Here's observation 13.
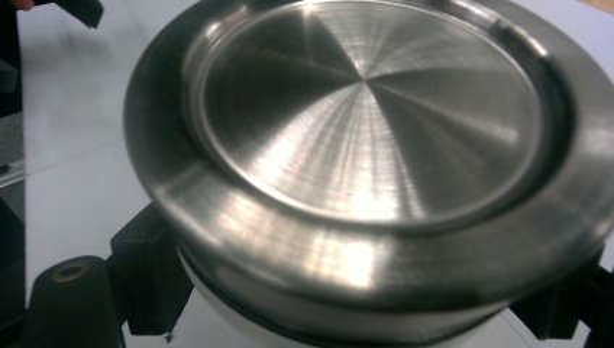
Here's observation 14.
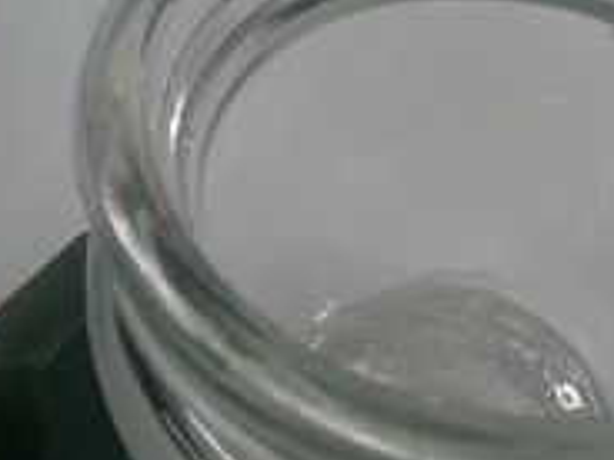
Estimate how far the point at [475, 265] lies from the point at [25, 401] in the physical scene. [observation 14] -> From the point at [25, 401] to the point at [475, 265] it is 4.8 in.
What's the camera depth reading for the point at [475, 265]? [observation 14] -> Relative to the camera, the point at [475, 265] sits at a depth of 6.7 in.
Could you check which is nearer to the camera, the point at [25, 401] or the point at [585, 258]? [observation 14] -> Looking at the point at [25, 401] and the point at [585, 258], the camera sits closer to the point at [25, 401].
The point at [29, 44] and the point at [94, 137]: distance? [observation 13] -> The vector from the point at [29, 44] to the point at [94, 137] has a length of 6.5 in.
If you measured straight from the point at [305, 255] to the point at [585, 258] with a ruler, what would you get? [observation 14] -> The Euclidean distance from the point at [305, 255] to the point at [585, 258] measures 2.7 in.
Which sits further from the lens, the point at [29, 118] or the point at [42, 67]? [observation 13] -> When the point at [42, 67] and the point at [29, 118] are compared by camera distance, the farther is the point at [42, 67].
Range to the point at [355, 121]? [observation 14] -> The point at [355, 121] is at a depth of 7.8 in.
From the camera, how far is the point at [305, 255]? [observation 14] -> The point at [305, 255] sits 7.0 in from the camera.
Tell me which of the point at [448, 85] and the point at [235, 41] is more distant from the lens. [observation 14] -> Ranking the point at [448, 85] and the point at [235, 41] by depth, the farther comes out as the point at [448, 85].
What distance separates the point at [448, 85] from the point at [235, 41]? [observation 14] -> The point at [235, 41] lies at a distance from the point at [448, 85] of about 3.5 in.
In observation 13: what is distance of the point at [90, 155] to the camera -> The estimated depth of the point at [90, 155] from the camera is 8.5 in.
